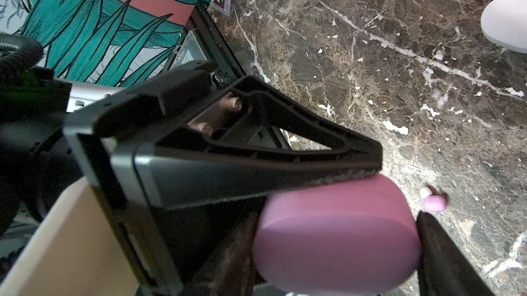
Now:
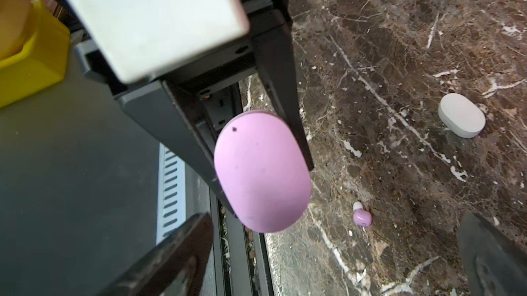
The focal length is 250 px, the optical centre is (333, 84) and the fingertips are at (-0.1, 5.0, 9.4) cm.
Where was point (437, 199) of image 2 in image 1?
[520, 151]
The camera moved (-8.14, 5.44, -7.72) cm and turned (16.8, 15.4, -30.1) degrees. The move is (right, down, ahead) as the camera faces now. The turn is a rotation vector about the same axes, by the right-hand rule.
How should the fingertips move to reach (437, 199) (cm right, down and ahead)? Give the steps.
Match in image 1: (520, 151)
Lens distortion: small
Without the rotation = (520, 151) rotated by (-16.8, -15.4, 30.1) degrees = (379, 297)
Disparity in y = 297 - 199 = 98 px
Pixels from centre = 297 - 84 = 213 px
Depth = (focal length * move down - pixels from centre * move ahead) / disparity = (250 * 5.44 - 213 * (-7.72)) / 98 = (1360 - (-1644.36)) / 98 = 3004.36 / 98 = 30.7 cm
Right of the camera ≈ 12.8 cm
Down from the camera ≈ 13.2 cm
Offset = (right, down, depth) - fingertips = (12.8, 13.2, 30.7) - (-0.1, 5.0, 9.4) = (12.9, 8.2, 21.3) cm
Is that point where the fingertips would close? no
